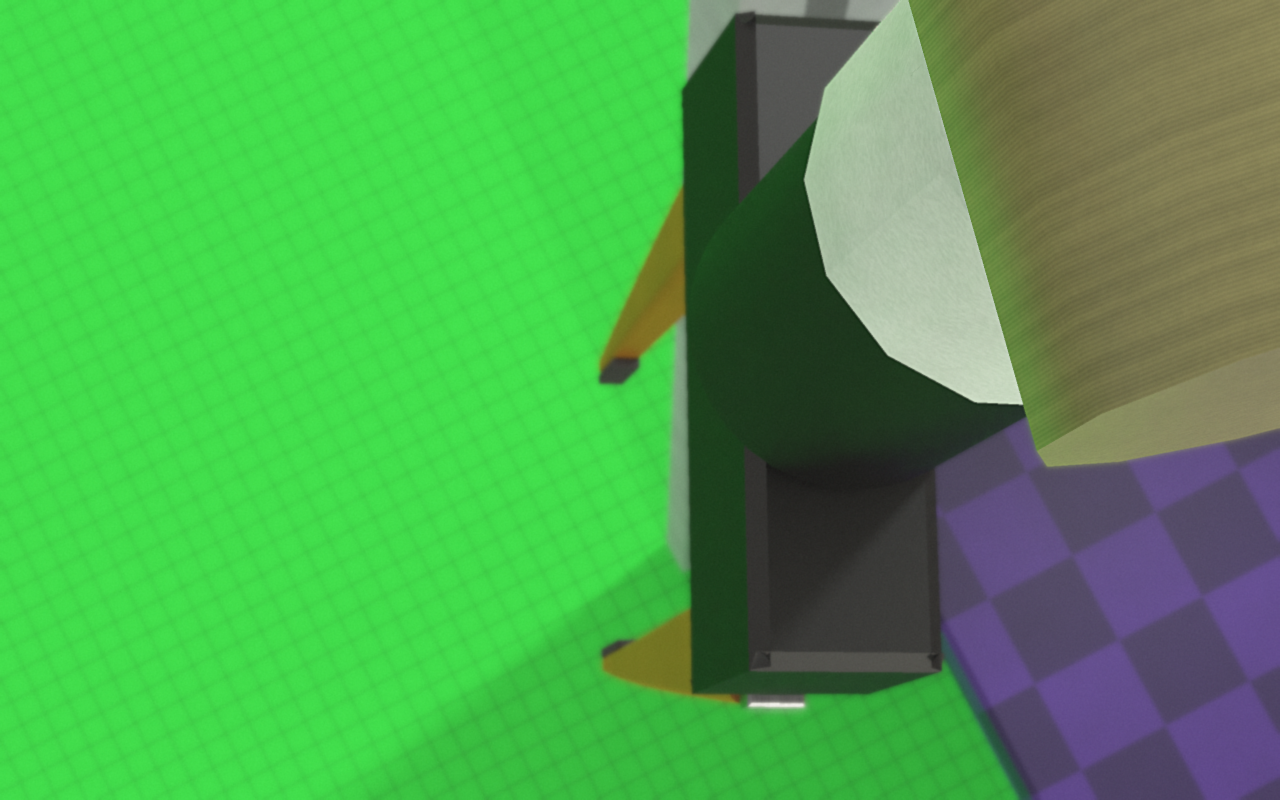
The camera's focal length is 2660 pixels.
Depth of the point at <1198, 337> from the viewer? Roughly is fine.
0.2 meters
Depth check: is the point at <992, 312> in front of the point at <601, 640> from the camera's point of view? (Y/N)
Y
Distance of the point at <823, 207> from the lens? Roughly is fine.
0.3 meters
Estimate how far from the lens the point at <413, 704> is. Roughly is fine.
1.5 meters
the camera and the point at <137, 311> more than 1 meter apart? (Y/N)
Y
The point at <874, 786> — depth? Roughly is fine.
1.5 meters
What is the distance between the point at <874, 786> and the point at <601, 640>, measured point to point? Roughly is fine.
0.2 meters
